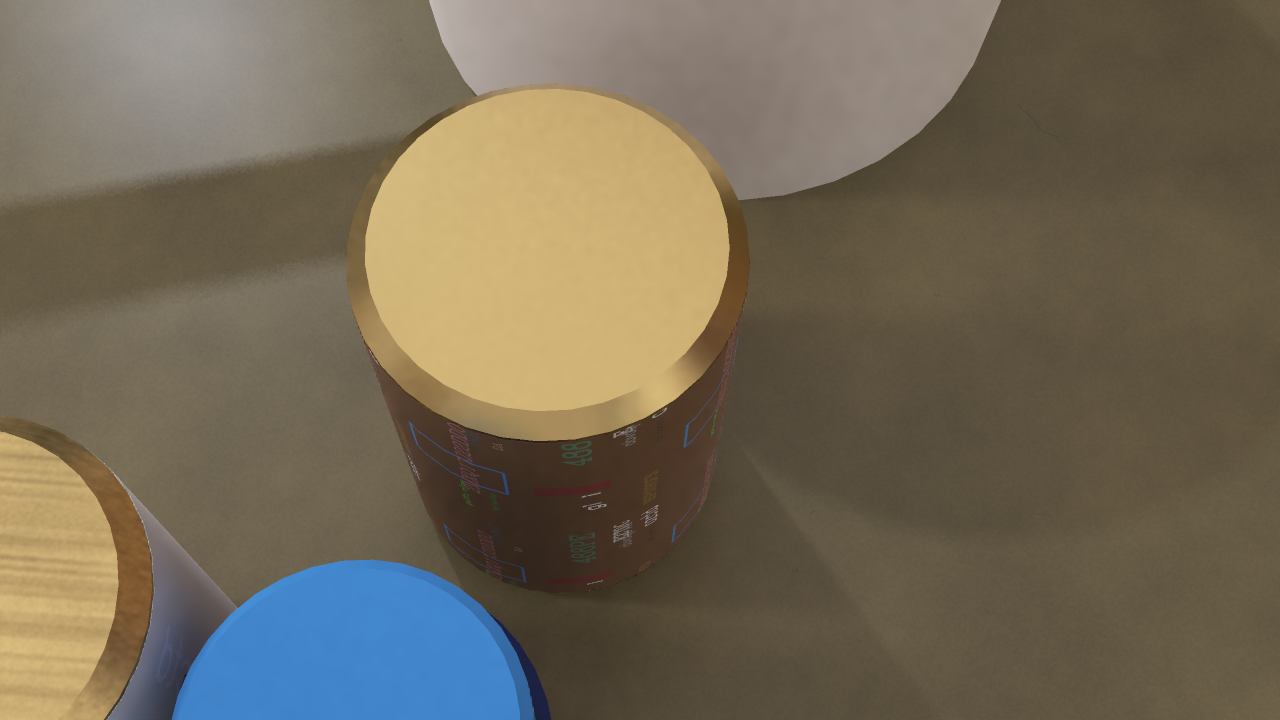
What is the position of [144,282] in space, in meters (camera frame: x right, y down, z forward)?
(-0.129, -0.020, 0.388)

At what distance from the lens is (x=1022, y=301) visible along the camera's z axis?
1.280 feet

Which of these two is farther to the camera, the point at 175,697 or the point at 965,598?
the point at 965,598

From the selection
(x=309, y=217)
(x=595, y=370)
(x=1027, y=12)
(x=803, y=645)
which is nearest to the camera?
(x=595, y=370)

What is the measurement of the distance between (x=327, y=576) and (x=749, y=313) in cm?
17.4

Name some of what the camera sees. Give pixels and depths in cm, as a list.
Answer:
- can [553,327]: 26.3 cm

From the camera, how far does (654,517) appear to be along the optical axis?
320 mm

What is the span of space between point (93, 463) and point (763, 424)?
0.179 m

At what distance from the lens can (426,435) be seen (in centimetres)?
27.9

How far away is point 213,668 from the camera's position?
0.764ft

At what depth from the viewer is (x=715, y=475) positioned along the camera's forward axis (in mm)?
369

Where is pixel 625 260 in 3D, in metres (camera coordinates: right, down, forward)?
(-0.003, -0.018, 0.269)

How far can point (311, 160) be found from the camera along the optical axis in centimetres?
40.4

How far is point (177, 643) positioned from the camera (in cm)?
24.8

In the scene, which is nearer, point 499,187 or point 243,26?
point 499,187

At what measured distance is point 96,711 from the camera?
0.742ft

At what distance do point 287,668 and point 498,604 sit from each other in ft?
0.408

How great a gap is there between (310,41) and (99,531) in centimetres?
21.8
